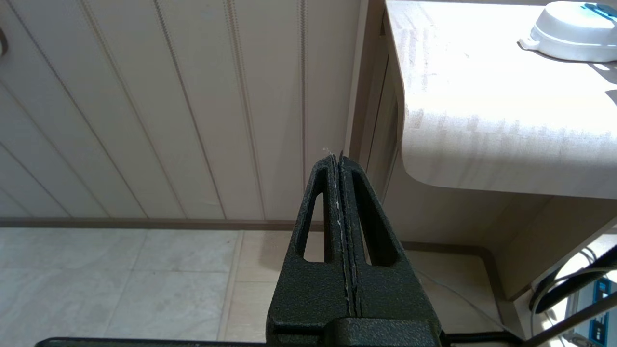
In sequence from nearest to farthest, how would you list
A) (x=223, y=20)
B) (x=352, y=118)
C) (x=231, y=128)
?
(x=223, y=20)
(x=352, y=118)
(x=231, y=128)

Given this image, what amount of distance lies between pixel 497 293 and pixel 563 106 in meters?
0.830

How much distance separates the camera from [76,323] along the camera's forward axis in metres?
0.818

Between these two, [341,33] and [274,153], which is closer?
[341,33]

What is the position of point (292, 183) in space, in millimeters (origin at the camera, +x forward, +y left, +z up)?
(833, 44, -9)

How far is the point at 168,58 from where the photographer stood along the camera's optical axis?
0.587 meters

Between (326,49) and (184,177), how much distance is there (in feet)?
1.633

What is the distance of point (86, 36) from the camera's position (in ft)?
1.842

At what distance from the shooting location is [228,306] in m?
0.830

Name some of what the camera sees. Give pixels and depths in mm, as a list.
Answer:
- brown skirting board [144, 223]: 969 mm

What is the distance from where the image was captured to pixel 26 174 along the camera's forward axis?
0.840 meters

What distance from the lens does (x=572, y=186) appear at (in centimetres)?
23.5

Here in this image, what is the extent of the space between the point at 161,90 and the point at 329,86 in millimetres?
343

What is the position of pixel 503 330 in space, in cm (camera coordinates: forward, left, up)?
(81.8, -50.9, -39.4)

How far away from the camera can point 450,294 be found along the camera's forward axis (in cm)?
87.6

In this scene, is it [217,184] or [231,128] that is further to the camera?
[217,184]

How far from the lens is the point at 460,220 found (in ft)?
2.841

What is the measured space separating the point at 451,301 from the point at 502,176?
757mm
